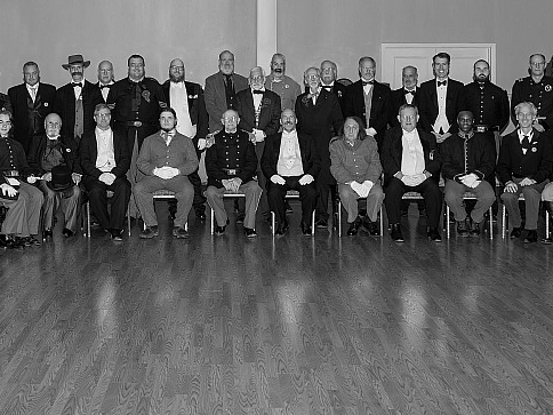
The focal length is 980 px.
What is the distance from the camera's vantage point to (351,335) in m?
4.97

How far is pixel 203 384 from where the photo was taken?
13.5 feet

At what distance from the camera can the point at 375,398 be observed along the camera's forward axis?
3.94m

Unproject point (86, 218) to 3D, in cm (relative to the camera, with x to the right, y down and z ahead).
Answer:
(-168, 10, 864)

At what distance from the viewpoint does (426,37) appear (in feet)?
38.5

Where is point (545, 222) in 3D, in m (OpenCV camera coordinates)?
(2.56, 0.14, 9.38)

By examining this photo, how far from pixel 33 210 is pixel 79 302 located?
8.12ft

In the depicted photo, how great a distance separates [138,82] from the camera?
9590 mm

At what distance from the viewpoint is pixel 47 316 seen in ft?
17.6

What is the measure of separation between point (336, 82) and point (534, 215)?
2.51 meters

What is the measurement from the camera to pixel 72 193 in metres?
8.55

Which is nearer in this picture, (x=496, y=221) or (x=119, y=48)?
(x=496, y=221)

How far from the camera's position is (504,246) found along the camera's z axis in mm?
7899

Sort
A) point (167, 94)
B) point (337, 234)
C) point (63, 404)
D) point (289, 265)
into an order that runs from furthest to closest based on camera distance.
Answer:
point (167, 94)
point (337, 234)
point (289, 265)
point (63, 404)

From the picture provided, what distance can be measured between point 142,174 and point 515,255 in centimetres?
350

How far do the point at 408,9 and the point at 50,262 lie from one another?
6.22 metres

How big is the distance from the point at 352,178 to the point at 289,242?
3.38ft

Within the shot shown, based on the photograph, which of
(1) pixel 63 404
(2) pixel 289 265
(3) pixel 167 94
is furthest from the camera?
(3) pixel 167 94

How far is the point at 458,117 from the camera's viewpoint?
892 centimetres

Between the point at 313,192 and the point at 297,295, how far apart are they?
9.24 feet

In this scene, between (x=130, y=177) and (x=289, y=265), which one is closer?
(x=289, y=265)

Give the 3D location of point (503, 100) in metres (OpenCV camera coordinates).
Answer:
(2.26, -1.07, 9.74)
